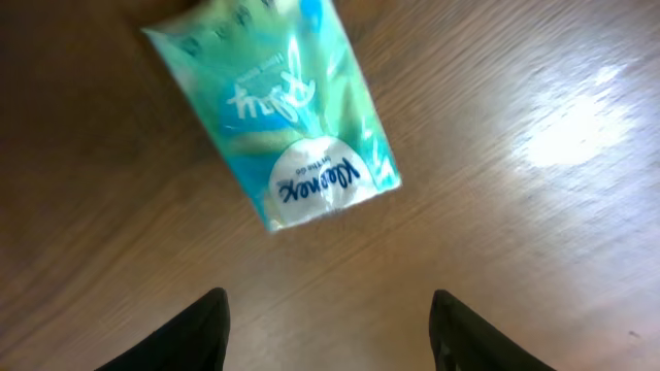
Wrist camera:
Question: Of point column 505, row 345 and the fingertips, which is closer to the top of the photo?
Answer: The fingertips are closer to the top edge than point column 505, row 345.

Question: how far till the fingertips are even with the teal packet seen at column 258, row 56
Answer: 3.8 centimetres or so.

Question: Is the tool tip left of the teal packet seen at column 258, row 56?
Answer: No

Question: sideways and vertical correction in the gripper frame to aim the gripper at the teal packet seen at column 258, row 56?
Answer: The gripper should go 2.1 centimetres left and 6.4 centimetres up.

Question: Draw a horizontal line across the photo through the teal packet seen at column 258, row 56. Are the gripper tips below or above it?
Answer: The gripper tips appear below the teal packet seen at column 258, row 56 in the photo.

